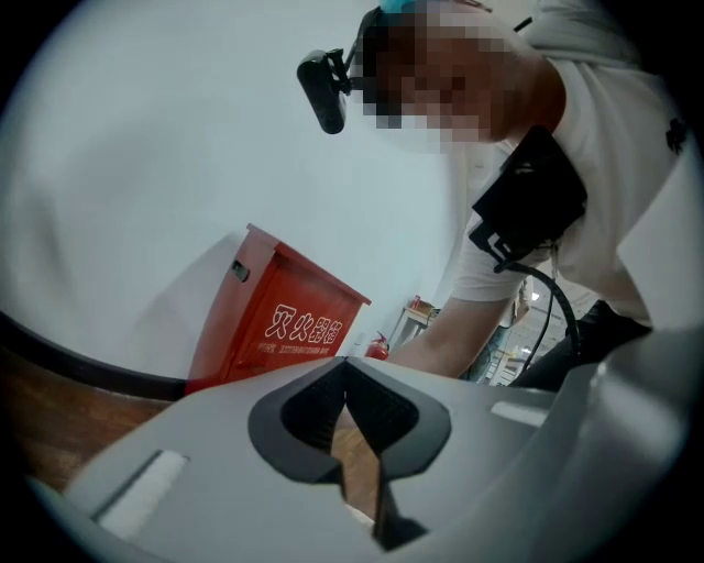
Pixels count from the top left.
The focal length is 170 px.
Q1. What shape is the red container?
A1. Boxy and rectangular

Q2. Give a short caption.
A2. Person leaning over a gripper near a fire extinguisher box

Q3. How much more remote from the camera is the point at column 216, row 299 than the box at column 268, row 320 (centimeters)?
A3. 4.4 cm.

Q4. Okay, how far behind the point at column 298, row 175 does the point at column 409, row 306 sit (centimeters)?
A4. 112.4 cm.

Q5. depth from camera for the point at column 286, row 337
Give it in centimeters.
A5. 29.9 cm.

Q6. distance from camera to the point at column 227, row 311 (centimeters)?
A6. 25.8 cm.

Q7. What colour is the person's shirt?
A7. The person's shirt is white.

